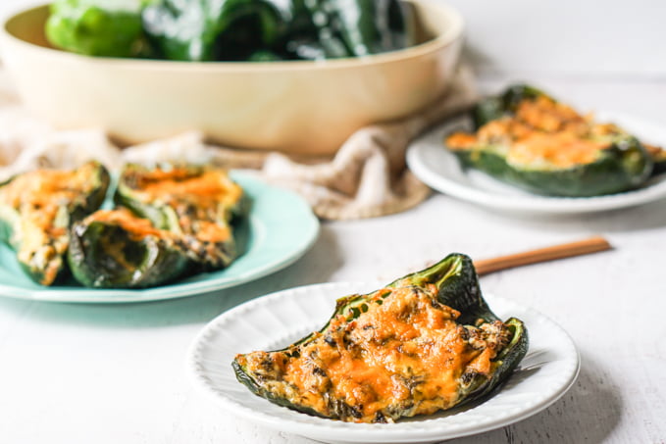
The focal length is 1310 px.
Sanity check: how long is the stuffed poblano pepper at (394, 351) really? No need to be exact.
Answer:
4 inches
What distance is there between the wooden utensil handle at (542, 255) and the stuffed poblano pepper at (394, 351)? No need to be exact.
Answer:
8 inches
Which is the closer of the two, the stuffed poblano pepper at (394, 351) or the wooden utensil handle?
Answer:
The stuffed poblano pepper
